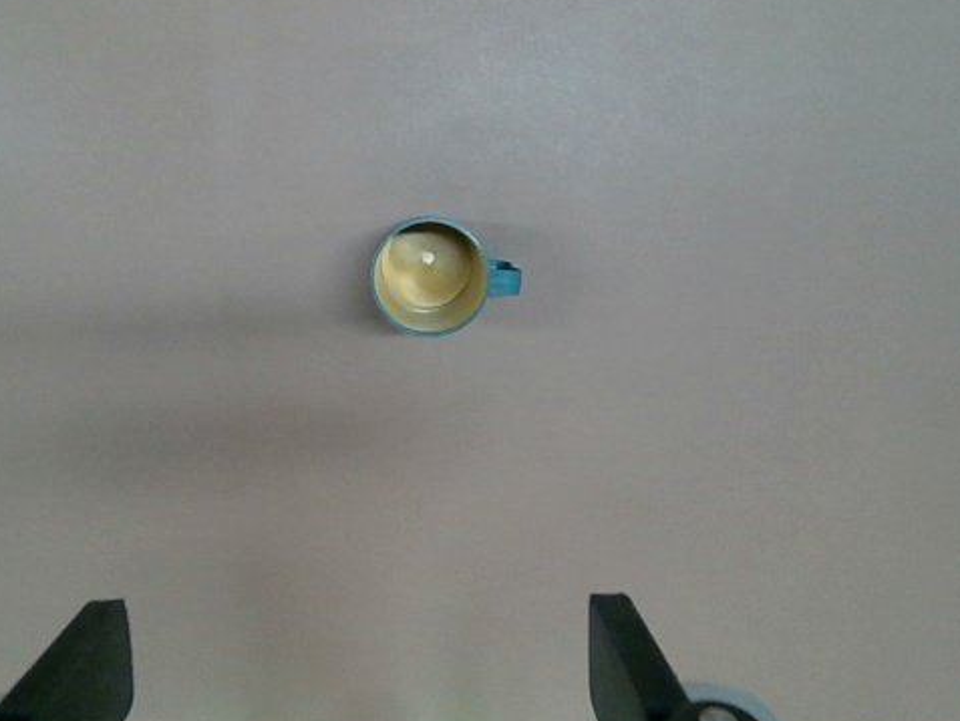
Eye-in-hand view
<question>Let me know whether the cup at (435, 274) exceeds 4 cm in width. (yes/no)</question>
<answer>Yes</answer>
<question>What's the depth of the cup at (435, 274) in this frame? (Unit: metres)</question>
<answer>0.624 m</answer>
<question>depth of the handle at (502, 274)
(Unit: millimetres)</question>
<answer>606 mm</answer>
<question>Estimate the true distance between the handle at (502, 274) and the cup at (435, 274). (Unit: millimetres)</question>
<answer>54 mm</answer>
